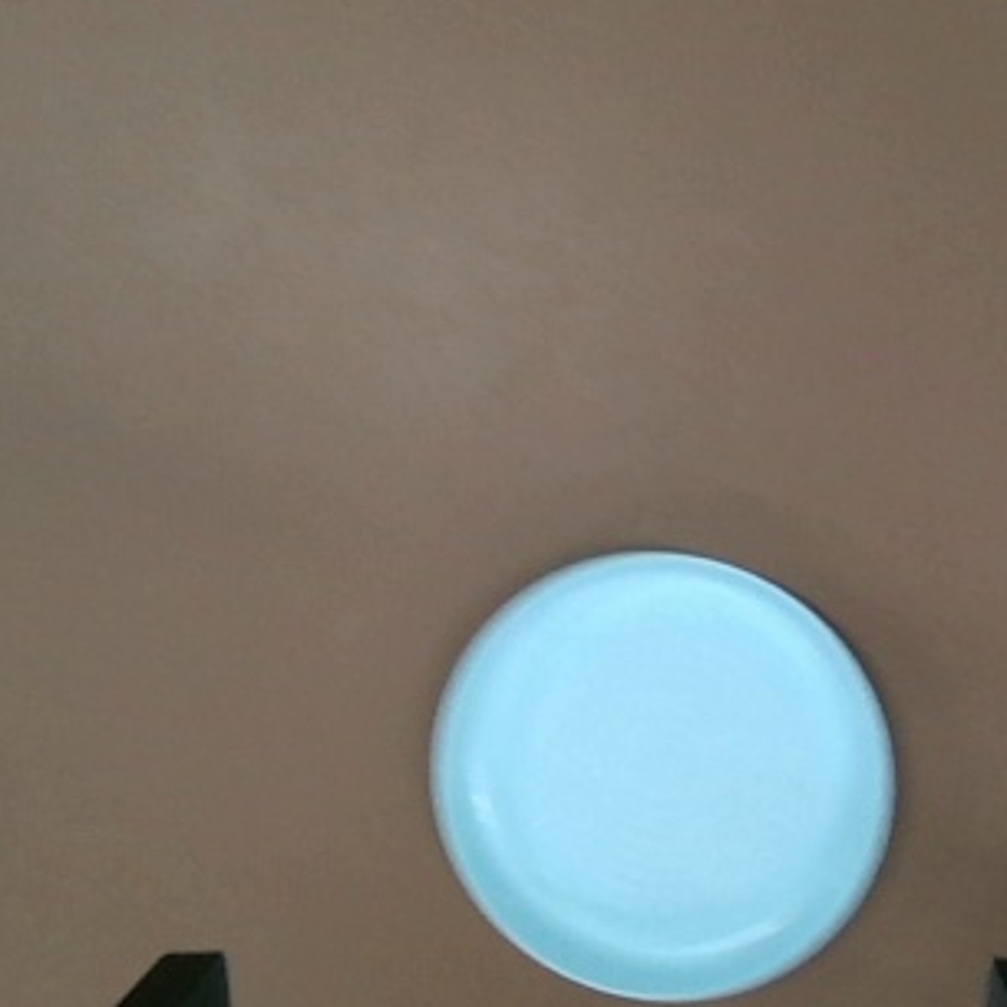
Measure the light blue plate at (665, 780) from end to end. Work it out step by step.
Actual size ≈ 19.0 cm
Edge pixels: (434, 775), (893, 775)
Size in the image = 893 − 434 = 459 px
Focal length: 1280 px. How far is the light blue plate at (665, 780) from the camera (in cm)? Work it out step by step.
Depth = focal length × actual size / size in the image = 1280 × 19.0 / 459 = 53.0 cm
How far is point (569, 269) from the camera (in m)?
0.53
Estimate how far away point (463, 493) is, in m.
0.54
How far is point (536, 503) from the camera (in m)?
0.54
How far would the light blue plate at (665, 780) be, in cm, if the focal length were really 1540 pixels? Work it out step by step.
Depth = focal length × actual size / size in the image = 1540 × 19.0 / 459 = 63.7 cm
